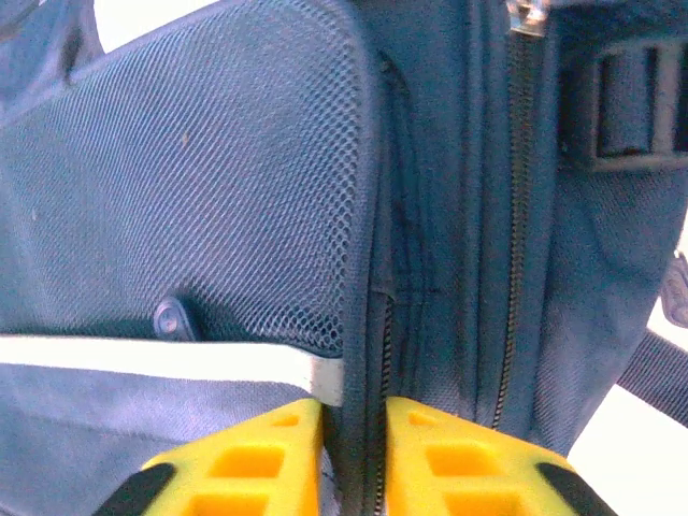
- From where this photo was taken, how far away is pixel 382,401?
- 3.4 inches
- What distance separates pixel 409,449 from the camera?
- 2.6 inches
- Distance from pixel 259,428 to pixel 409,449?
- 1.1 inches
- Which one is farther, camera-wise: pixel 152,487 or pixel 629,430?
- Pixel 629,430
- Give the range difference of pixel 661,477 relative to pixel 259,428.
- 3.1 inches
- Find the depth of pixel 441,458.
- 2.8 inches
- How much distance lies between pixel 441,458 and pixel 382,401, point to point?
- 0.7 inches
